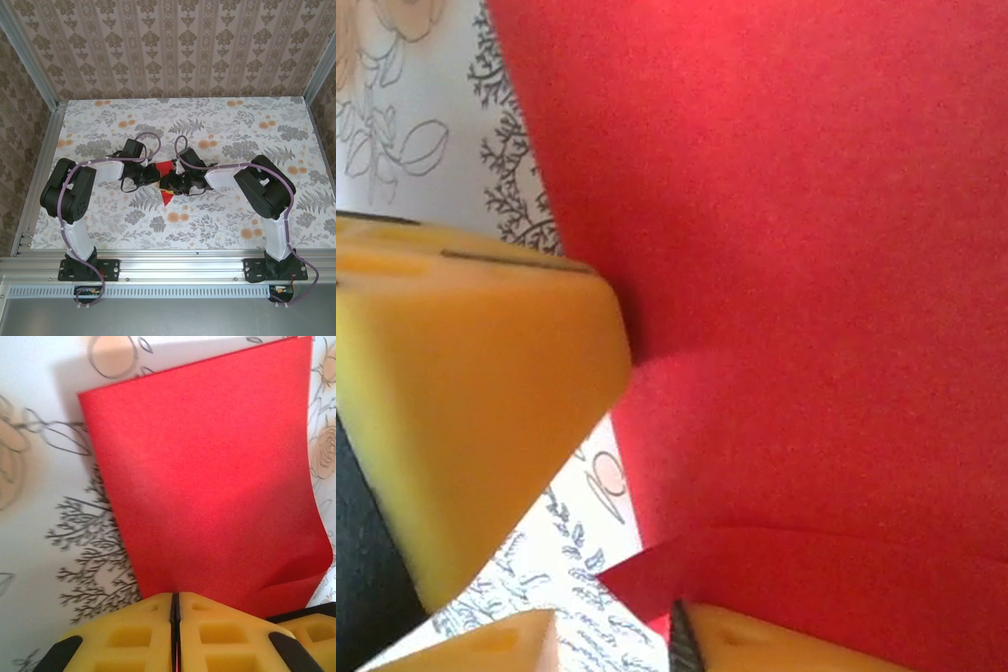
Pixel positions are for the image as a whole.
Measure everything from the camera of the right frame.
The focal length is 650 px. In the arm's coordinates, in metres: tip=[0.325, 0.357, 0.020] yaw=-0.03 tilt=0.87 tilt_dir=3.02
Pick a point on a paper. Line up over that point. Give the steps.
Paper: at (857, 239)
Spot straight below the gripper: (641, 621)
Offset right in the picture ~ 0.025 m
Offset up in the picture ~ 0.058 m
Picture right, in the arm's axes = (cos(yaw), sin(yaw)) = (cos(-0.03), sin(-0.03)) = (1.000, -0.030)
Picture up, in the arm's axes = (-sin(yaw), cos(yaw)) = (0.030, 1.000)
Move = offset right * picture right + offset up * picture up = 0.025 * (1.000, -0.030) + 0.058 * (0.030, 1.000) = (0.027, 0.057) m
Target = tip + move = (0.325, 0.357) + (0.027, 0.057) = (0.352, 0.414) m
Distance to move = sqrt(0.027**2 + 0.057**2) = 0.063 m
Already lined up (within 0.02 m)? 0.063 >= 0.02, so no
